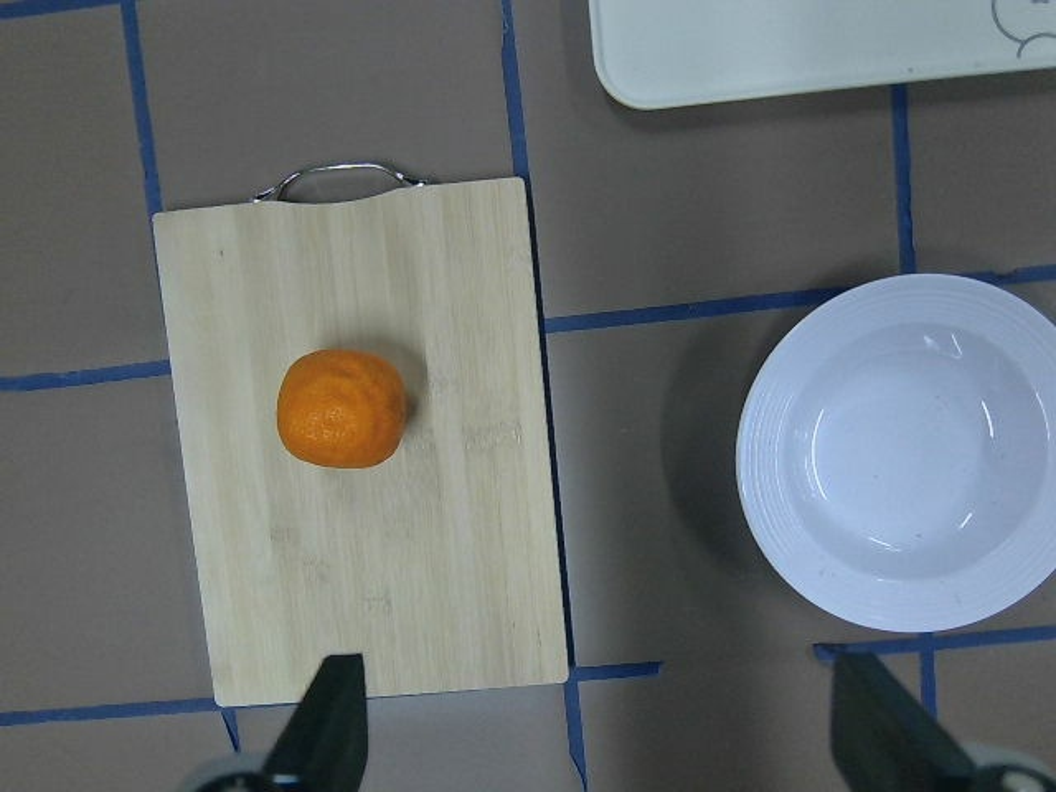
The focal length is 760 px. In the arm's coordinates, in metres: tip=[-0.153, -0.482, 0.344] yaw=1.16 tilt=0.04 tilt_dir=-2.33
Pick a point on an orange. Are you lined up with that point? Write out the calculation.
Orange: at (342, 396)
Spot straight below the gripper: (571, 437)
Offset right in the image ≈ -0.131 m
Offset up in the image ≈ 0.035 m
Image right, in the arm's axes = (cos(yaw), sin(yaw)) = (cos(1.16), sin(1.16)) = (0.399, 0.917)
Image up, in the arm's axes = (-sin(yaw), cos(yaw)) = (-0.917, 0.399)
Move = offset right · image right + offset up · image up = -0.131 · (0.399, 0.917) + 0.035 · (-0.917, 0.399) = (-0.084, -0.106) m
New position = tip + move = (-0.153, -0.482) + (-0.084, -0.106) = (-0.237, -0.588) m
Length of the move = √((-0.084)² + (-0.106)²) = 0.135 m
Lined up (within 0.02 m)? 0.135 ≥ 0.02, so no
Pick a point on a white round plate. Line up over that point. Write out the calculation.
White round plate: at (896, 449)
Spot straight below the gripper: (571, 437)
Offset right in the image ≈ 0.211 m
Offset up in the image ≈ -0.008 m
Image right, in the arm's axes = (cos(yaw), sin(yaw)) = (cos(1.16), sin(1.16)) = (0.399, 0.917)
Image up, in the arm's axes = (-sin(yaw), cos(yaw)) = (-0.917, 0.399)
Move = offset right · image right + offset up · image up = 0.211 · (0.399, 0.917) + (-0.008) · (-0.917, 0.399) = (0.092, 0.190) m
New position = tip + move = (-0.153, -0.482) + (0.092, 0.190) = (-0.061, -0.292) m
Length of the move = √(0.092² + 0.190²) = 0.211 m
Lined up already (within 0.02 m)? 0.211 ≥ 0.02, so no
